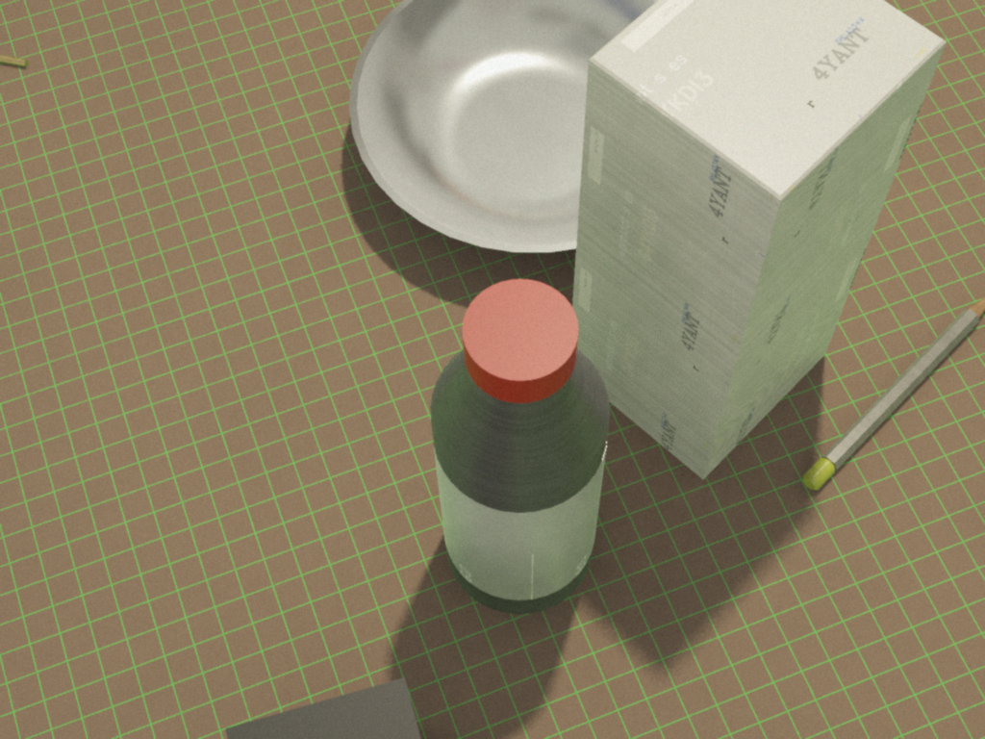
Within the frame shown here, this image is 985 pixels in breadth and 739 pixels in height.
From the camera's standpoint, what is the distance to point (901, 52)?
39.6cm

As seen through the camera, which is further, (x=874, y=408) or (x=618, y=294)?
(x=874, y=408)

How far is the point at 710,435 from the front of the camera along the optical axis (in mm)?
503

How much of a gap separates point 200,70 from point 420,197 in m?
0.121

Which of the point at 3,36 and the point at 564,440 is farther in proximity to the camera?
the point at 3,36

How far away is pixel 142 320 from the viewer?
0.568m

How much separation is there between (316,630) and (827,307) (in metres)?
0.205

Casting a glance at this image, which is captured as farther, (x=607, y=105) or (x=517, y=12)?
(x=517, y=12)

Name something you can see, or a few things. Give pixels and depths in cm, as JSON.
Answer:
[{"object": "bowl", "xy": [484, 114], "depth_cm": 60.5}]

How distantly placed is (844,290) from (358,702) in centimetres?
21.2

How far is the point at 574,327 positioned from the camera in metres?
0.387

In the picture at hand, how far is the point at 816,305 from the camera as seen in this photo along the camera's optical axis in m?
0.488

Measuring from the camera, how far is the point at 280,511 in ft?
1.742

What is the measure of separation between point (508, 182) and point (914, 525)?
20.2 cm

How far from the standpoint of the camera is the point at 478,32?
61.4cm

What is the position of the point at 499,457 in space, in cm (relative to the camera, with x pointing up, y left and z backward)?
(-2.4, -0.2, -40.9)

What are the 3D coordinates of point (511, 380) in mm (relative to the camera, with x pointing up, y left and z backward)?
(-3, -5, -380)

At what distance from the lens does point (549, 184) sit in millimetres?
589
